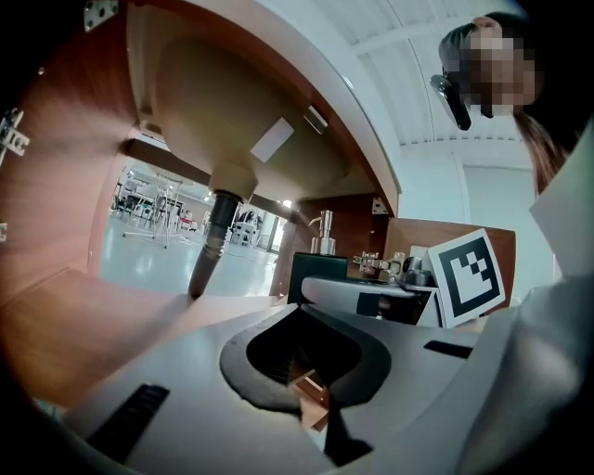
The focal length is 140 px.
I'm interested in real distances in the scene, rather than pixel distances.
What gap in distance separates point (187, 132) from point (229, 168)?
0.250ft

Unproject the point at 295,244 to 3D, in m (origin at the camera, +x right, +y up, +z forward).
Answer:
(-0.009, -0.031, 0.484)

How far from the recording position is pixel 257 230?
5.257m

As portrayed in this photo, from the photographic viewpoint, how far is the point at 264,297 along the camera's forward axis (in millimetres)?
334

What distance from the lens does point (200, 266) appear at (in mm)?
204

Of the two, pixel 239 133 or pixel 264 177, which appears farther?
pixel 264 177

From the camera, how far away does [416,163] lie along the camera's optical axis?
1.859 meters

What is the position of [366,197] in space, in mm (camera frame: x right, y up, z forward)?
(178, 101, 342)

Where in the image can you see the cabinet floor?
(94,316)

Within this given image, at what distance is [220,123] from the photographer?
123mm

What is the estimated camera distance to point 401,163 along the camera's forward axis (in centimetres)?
204.6

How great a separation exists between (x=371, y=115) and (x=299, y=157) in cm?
12.3

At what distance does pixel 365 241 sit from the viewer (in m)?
0.318

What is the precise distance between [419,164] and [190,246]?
12.057 feet

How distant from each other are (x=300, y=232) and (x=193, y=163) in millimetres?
362

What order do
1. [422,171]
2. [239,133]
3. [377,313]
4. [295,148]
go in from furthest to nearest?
[422,171] > [295,148] > [239,133] > [377,313]

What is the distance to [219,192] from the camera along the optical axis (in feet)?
0.638

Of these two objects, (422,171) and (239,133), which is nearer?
(239,133)
